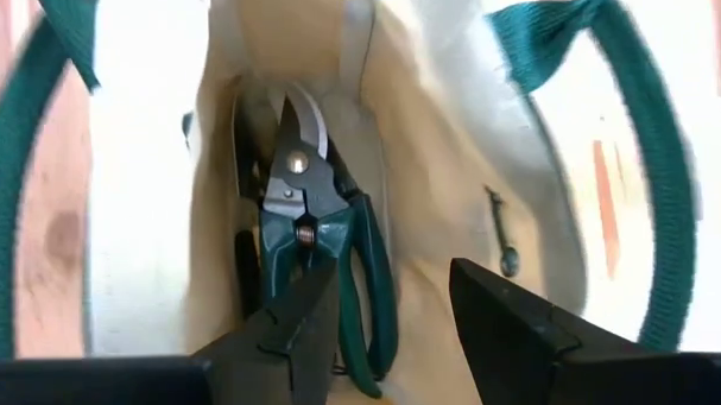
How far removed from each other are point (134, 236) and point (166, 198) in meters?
0.012

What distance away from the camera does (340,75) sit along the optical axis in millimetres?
194

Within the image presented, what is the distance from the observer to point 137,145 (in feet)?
0.325

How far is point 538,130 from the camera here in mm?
98

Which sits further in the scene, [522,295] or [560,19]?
[560,19]

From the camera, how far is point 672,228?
0.109 metres

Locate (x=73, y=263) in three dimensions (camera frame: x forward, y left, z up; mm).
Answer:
(211, 159, -33)

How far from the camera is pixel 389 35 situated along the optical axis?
0.121m

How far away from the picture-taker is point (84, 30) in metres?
0.097

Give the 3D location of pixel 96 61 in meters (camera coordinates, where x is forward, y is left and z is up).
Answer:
(0.097, 0.067, 0.036)

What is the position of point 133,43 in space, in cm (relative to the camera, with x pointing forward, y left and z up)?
(10.1, 6.0, 4.2)

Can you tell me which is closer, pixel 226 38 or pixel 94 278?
pixel 94 278

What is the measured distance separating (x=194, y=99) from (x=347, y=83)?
106mm

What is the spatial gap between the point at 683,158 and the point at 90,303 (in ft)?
0.527

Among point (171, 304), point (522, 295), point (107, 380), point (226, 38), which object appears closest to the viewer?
point (107, 380)

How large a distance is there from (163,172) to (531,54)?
0.103 metres

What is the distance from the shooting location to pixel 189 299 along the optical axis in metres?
0.104

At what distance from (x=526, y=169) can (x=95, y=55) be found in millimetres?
116

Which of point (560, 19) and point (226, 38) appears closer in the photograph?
point (560, 19)

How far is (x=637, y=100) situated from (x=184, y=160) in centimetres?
13.2

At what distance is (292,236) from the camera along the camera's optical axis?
19.2cm

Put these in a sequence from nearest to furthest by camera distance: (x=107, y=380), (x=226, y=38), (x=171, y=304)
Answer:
(x=107, y=380) < (x=171, y=304) < (x=226, y=38)

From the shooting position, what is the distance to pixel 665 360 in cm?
4.0
